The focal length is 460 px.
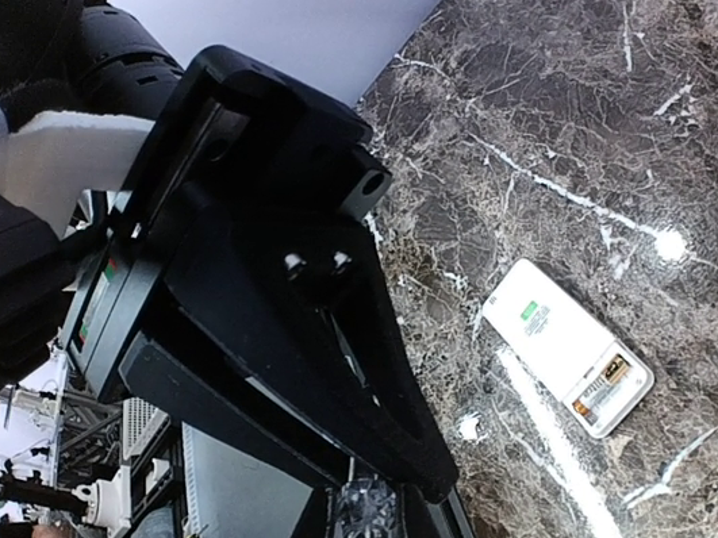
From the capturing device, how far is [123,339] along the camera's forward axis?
0.100 meters

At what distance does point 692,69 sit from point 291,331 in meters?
0.361

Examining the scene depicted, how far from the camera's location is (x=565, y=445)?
0.881 feet

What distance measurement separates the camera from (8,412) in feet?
8.159

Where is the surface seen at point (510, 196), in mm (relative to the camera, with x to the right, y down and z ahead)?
(130, -62, 380)

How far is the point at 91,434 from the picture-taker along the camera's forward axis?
2.944 meters

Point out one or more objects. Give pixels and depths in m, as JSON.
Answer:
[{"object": "green label", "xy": [532, 311], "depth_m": 0.320}, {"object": "remote control", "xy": [567, 346], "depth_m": 0.290}]

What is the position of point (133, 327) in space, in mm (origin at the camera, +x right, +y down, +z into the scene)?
(-52, 14, 98)

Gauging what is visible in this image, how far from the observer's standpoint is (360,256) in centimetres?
12.7

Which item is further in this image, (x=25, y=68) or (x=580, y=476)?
(x=580, y=476)

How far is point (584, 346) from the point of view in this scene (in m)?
0.278

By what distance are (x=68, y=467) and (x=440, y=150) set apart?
3.714m

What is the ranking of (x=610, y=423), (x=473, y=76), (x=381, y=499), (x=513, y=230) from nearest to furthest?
(x=381, y=499) < (x=610, y=423) < (x=513, y=230) < (x=473, y=76)

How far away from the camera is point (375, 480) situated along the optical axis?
0.091 m

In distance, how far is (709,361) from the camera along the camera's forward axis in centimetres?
21.4

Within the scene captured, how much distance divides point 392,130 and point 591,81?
0.271 m

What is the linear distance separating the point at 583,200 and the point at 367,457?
0.978 ft

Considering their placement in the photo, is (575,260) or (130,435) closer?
(575,260)
